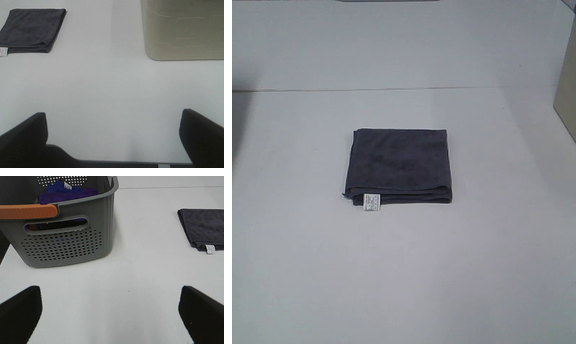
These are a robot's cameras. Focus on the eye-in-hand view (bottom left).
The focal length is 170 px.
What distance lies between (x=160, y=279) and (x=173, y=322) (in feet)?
0.33

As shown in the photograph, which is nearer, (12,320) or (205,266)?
(12,320)

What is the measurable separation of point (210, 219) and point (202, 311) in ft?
1.72

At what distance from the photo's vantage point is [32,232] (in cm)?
33.3

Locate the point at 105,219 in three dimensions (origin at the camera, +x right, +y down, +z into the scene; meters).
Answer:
(-0.012, -0.065, 0.345)

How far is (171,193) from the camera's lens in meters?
0.66

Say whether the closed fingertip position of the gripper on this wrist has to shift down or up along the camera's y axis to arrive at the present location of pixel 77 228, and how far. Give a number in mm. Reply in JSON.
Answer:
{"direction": "up", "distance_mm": 79}

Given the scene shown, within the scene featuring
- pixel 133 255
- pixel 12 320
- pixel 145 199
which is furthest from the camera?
pixel 145 199

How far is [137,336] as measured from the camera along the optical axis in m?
0.34

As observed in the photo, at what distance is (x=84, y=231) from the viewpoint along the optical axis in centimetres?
35.8

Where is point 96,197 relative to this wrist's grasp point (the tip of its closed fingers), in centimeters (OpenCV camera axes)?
(-2.5, -12.6, 17.5)

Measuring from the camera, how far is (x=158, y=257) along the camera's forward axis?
18.02 inches

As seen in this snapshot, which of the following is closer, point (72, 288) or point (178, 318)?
point (178, 318)

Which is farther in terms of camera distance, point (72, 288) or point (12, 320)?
point (72, 288)

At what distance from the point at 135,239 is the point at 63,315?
0.908 feet

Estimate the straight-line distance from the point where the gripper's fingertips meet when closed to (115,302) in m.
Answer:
0.27

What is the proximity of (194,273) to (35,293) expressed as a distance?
40.5 cm

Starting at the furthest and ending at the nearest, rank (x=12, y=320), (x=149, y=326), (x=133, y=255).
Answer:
(x=133, y=255) > (x=149, y=326) > (x=12, y=320)

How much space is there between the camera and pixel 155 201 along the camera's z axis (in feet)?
2.04

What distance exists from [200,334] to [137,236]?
1.383 feet

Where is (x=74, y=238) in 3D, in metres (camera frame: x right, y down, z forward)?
(-0.078, -0.030, 0.368)

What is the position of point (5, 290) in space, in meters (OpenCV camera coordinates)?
(-0.245, 0.089, 0.401)

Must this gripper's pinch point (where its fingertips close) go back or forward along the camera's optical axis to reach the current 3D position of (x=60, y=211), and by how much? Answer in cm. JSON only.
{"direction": "forward", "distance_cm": 18.0}

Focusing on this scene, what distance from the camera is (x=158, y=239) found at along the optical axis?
50.2 cm

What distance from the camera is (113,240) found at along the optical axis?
50.2cm

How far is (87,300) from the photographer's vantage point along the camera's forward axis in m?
0.38

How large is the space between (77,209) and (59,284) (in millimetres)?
194
